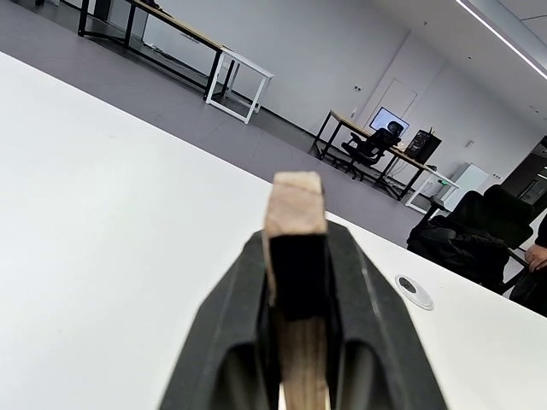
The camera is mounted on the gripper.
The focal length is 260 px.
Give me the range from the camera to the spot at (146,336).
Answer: Looks like 18.1 centimetres.
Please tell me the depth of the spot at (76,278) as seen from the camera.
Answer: About 18.9 centimetres.
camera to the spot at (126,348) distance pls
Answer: Roughly 17.0 centimetres.
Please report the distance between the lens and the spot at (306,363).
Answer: Somewhere near 7.4 centimetres.
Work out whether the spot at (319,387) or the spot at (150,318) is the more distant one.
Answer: It would be the spot at (150,318).
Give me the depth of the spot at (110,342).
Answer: I'd estimate 16.9 centimetres.
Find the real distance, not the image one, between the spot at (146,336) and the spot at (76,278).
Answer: My estimate is 6.8 centimetres.
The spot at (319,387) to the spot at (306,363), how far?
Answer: It comes to 1.1 centimetres.
